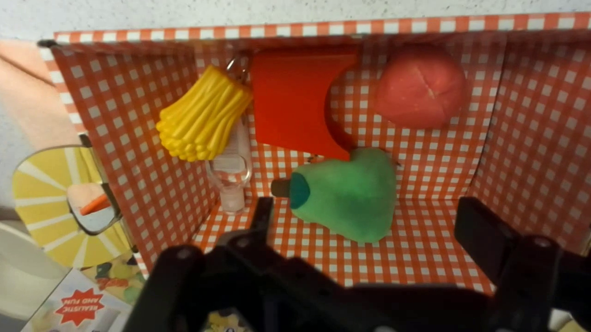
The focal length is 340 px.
Checking the plushy at [344, 194] against the red round toy at [422, 87], the one with less depth is the red round toy.
Edge to edge, the red round toy at [422, 87] spans 46 millimetres.
The physical width of the plushy at [344, 194] comes out to 77 millimetres.
